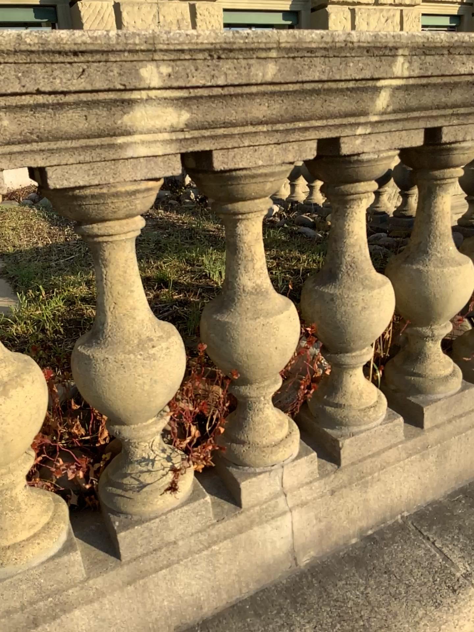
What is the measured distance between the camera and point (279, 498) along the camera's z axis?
1101mm

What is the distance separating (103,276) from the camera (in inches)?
34.6

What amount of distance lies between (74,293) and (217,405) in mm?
1058

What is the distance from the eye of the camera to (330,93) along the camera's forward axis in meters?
0.84

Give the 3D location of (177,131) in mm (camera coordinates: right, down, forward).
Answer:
(-85, -259, 753)

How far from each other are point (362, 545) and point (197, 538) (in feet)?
1.35

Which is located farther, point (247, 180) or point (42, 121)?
point (247, 180)

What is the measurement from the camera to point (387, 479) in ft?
4.16

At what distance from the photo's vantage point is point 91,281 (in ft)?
3.13

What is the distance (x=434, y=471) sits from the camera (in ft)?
4.34

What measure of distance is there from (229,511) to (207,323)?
0.39 m

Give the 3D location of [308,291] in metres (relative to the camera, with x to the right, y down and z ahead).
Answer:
(0.16, -0.04, 1.15)

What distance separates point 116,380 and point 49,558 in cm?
34

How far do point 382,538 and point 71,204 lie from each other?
3.27ft

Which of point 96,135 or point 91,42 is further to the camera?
point 96,135

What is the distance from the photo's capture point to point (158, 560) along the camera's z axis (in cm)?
99

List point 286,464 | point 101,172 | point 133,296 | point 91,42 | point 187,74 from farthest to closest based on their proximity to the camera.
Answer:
point 286,464 → point 133,296 → point 101,172 → point 187,74 → point 91,42

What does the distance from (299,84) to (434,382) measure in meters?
0.84

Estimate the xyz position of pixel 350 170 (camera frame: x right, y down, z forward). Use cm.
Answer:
(22, -27, 102)

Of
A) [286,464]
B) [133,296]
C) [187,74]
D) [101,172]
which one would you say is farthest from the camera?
[286,464]

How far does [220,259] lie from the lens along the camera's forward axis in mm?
2186

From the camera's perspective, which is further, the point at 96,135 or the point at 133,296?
the point at 133,296

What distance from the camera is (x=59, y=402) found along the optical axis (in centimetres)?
124
